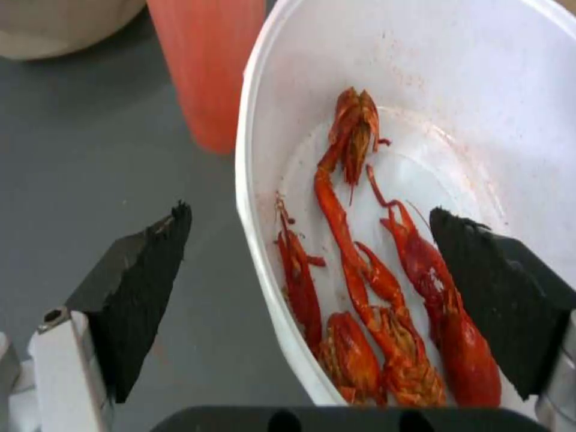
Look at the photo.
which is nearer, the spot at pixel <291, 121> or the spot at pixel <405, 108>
spot at pixel <291, 121>
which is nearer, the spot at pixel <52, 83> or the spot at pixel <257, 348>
spot at pixel <257, 348>
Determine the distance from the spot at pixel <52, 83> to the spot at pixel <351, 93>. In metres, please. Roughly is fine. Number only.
0.24
